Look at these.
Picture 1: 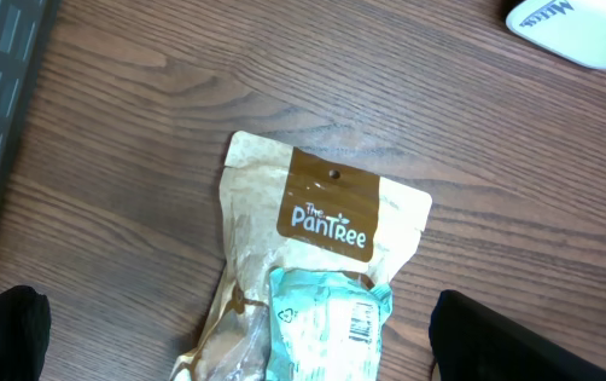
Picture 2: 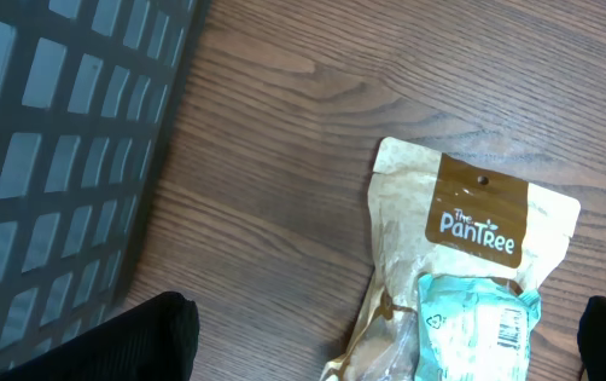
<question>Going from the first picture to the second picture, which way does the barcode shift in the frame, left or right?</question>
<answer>right</answer>
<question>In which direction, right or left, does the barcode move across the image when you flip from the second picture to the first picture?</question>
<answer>left</answer>
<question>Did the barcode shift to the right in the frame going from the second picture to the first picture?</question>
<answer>no</answer>
